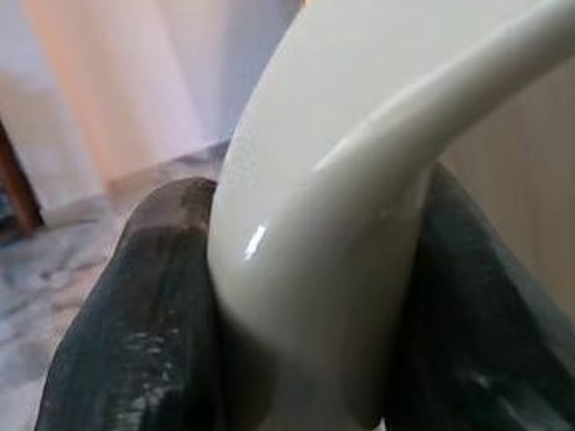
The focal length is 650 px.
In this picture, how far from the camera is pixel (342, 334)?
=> 0.064 m.
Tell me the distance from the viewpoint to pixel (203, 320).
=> 0.063 m.
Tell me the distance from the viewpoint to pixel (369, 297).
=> 0.062 m.
